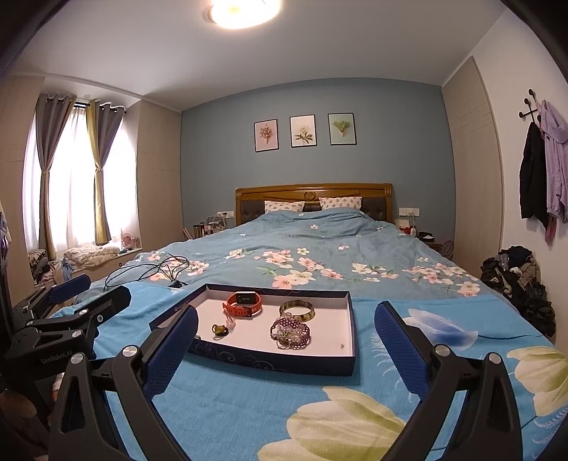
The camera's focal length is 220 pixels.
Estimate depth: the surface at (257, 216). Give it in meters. 2.493 m
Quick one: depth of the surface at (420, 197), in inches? 82.7 in
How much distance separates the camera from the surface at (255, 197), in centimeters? 249.7 cm
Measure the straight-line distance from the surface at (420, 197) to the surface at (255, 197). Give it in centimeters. 193.6 cm
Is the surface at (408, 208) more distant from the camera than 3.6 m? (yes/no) No
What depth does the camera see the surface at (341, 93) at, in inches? 81.1 in
